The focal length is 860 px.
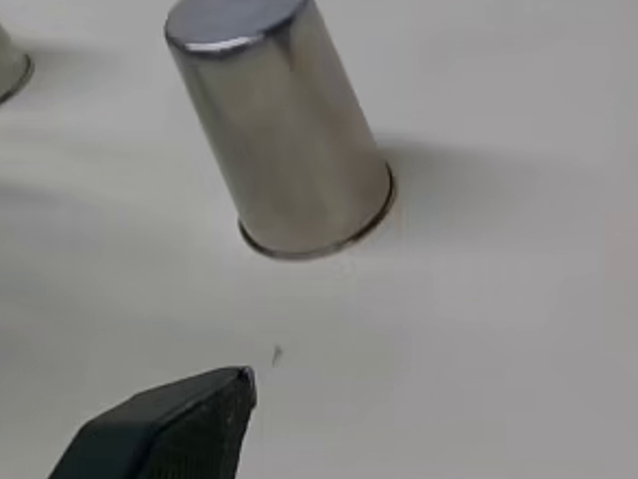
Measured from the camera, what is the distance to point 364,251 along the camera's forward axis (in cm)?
30.0

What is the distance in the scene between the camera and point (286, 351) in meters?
0.276

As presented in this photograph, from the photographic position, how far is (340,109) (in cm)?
29.5

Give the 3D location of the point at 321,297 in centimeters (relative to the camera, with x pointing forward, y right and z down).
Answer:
(29.1, 0.1, 2.0)

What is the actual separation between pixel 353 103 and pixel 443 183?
0.044m

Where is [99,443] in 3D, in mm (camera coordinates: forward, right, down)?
(76, -19, 18)

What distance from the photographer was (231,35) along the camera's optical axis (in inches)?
10.55

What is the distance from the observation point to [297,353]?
27.4 cm

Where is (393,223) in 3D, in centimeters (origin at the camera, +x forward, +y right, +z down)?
(30.6, 2.7, -0.6)

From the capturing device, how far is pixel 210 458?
8.8 centimetres

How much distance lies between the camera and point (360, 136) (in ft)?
0.999

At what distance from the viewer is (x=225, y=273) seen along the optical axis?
0.313 meters

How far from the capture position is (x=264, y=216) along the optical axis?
304 mm
